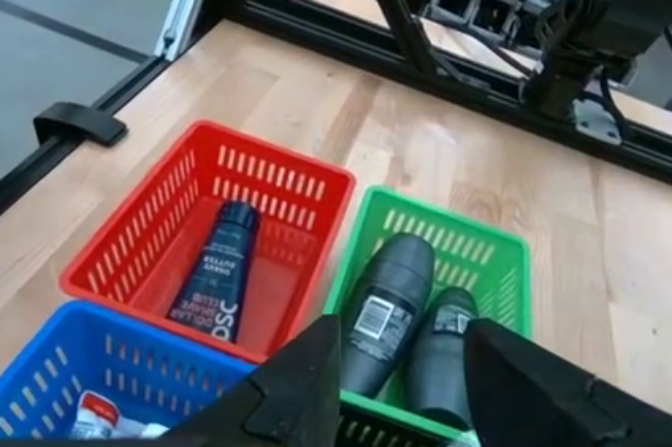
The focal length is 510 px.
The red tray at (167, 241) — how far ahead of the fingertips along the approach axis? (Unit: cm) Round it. 21 cm
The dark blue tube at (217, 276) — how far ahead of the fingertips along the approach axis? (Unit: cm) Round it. 18 cm
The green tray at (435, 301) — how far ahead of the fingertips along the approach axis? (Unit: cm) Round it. 20 cm
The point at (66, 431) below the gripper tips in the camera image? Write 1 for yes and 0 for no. 1
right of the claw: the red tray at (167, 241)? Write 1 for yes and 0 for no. 0
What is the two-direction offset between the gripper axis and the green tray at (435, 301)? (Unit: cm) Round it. right: 4 cm, then down: 10 cm
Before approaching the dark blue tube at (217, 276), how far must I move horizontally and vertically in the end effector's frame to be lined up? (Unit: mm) left: 89 mm, then down: 67 mm
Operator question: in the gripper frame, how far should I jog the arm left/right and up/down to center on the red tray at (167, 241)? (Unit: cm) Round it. left: 13 cm, then down: 6 cm
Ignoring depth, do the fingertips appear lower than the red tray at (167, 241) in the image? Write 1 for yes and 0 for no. 1
